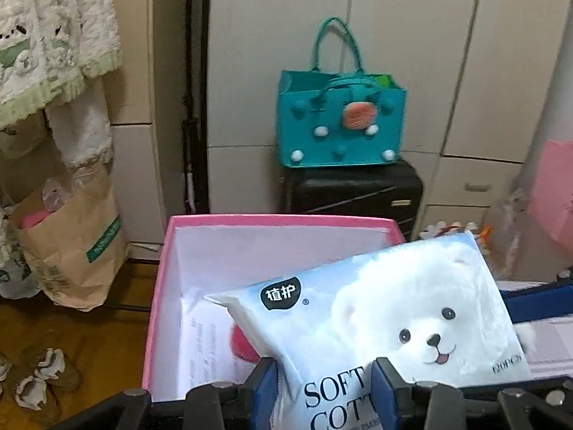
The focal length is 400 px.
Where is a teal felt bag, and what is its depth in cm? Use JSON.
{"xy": [335, 119], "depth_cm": 87.4}
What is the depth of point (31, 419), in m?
0.88
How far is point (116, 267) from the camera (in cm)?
107.0
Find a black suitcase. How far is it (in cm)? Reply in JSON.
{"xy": [391, 189], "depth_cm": 97.7}
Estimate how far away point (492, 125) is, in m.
1.15
